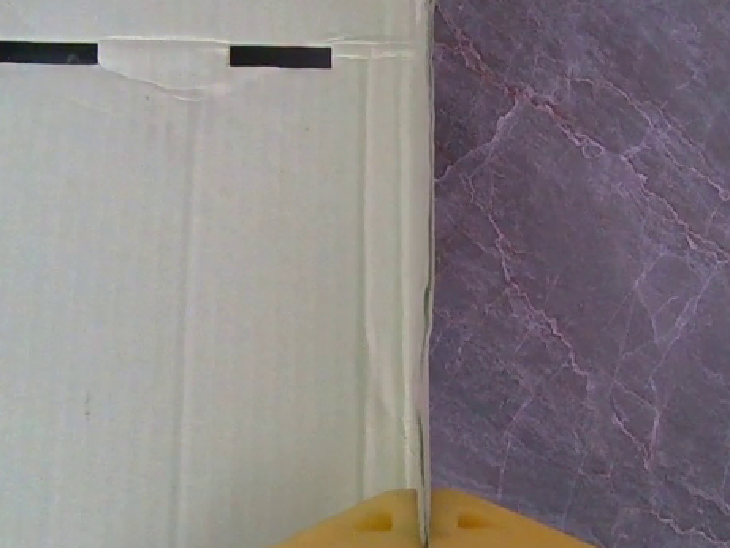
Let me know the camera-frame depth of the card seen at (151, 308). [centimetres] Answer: 12.3 centimetres.
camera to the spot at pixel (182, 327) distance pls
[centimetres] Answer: 12.3 centimetres or so.
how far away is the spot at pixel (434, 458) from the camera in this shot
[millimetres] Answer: I'd estimate 135 millimetres.
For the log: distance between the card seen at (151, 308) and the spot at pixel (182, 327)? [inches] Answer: Close to 0.3 inches.
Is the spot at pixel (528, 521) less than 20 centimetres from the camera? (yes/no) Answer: yes
